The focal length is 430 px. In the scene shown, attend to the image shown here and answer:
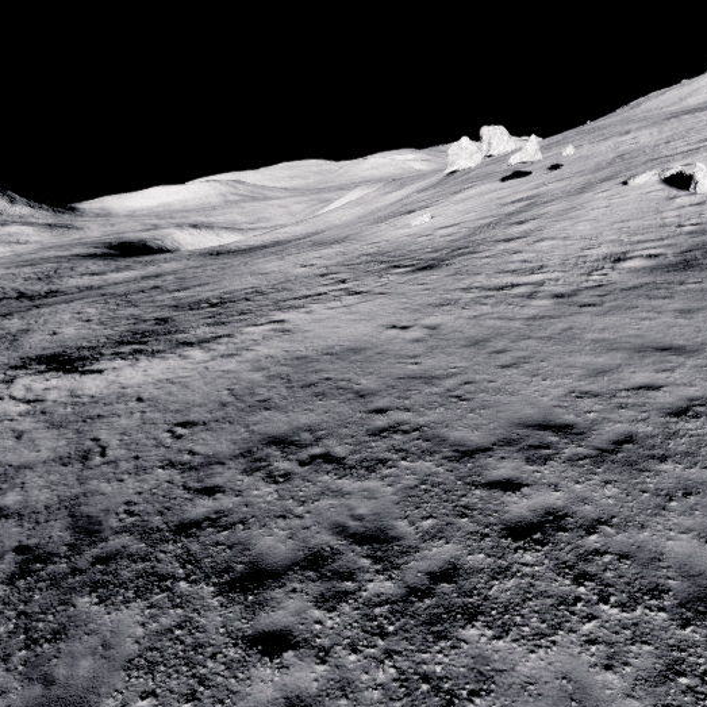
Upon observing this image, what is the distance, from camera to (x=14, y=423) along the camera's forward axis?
50.8 ft

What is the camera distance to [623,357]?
32.7ft

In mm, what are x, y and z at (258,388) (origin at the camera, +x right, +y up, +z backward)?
(-2958, -1094, -13966)

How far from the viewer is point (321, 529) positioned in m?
7.24

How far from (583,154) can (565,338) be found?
128 feet

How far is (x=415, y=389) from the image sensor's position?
1126 centimetres

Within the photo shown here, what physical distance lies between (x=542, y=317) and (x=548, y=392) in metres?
5.21

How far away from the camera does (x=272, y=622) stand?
5.79 metres

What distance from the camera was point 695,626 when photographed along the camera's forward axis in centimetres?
438

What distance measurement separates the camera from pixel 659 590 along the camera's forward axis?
190 inches

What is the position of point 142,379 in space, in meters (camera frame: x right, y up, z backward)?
(-8.20, -0.98, -17.52)

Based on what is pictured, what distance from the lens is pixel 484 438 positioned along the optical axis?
8458 mm

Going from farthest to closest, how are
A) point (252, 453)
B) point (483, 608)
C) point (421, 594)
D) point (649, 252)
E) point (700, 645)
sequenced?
point (649, 252), point (252, 453), point (421, 594), point (483, 608), point (700, 645)

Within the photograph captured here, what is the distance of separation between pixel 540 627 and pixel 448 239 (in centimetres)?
2743

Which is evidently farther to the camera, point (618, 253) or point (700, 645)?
point (618, 253)

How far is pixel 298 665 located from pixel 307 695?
378 mm

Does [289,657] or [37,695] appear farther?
[37,695]

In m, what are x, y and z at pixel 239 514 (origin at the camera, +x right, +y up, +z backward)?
(-2.05, -2.93, -8.13)

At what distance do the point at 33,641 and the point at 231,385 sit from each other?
8.82 meters

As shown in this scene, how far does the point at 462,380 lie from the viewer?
11118mm

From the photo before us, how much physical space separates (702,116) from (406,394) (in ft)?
157

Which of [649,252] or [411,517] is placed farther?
[649,252]

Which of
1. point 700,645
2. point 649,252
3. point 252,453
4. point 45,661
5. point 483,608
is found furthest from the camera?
point 649,252
